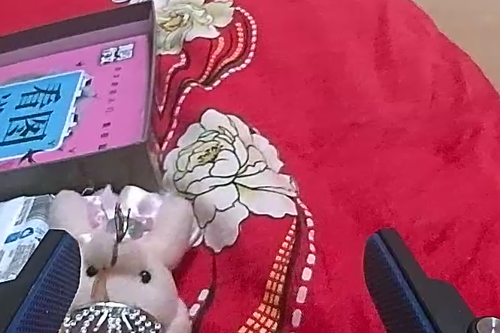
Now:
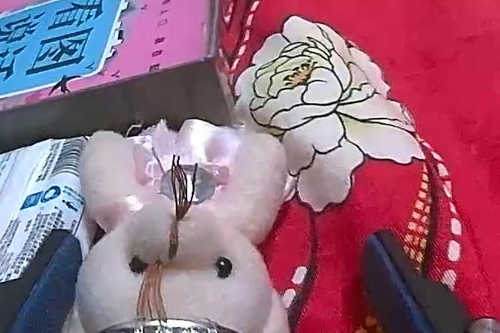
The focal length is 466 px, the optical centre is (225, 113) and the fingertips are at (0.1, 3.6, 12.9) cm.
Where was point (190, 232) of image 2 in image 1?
[125, 250]
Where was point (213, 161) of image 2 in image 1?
[142, 215]
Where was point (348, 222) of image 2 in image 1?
[238, 258]
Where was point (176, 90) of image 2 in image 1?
[119, 164]
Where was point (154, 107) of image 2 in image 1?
[102, 177]
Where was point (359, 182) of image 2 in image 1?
[245, 231]
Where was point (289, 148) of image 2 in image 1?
[198, 208]
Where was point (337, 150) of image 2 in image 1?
[231, 209]
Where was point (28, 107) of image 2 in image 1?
[2, 173]
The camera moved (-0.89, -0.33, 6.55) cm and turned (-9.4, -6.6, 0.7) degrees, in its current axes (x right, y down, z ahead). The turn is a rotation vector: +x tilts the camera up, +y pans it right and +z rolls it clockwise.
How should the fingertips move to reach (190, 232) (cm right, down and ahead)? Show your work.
Match in image 1: (125, 250)
Lens distortion: too large to triangulate
Estimated depth ≈ 9.7 cm
Right of the camera = (x - centre x) · depth / focal length = (190 - 225) · 9.7 / 466 = -0.7 cm
Down from the camera = (y - centre y) · depth / focal length = (232 - 113) · 9.7 / 466 = 2.5 cm
Offset = (right, down, depth) - fingertips = (-0.7, 2.5, 9.7) - (0.1, 3.6, 12.9) = (-0.8, -1.1, -3.2) cm
Would the fingertips close on that exact spot? no
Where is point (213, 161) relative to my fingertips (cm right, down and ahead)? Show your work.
Match in image 1: (142, 215)
Lens distortion: too large to triangulate
Estimated depth ≈ 14.2 cm
Right of the camera = (x - centre x) · depth / focal length = (213 - 225) · 14.2 / 466 = -0.4 cm
Down from the camera = (y - centre y) · depth / focal length = (161 - 113) · 14.2 / 466 = 1.5 cm
Offset = (right, down, depth) - fingertips = (-0.4, 1.5, 14.2) - (0.1, 3.6, 12.9) = (-0.5, -2.1, 1.3) cm
Would the fingertips close on that exact spot? no
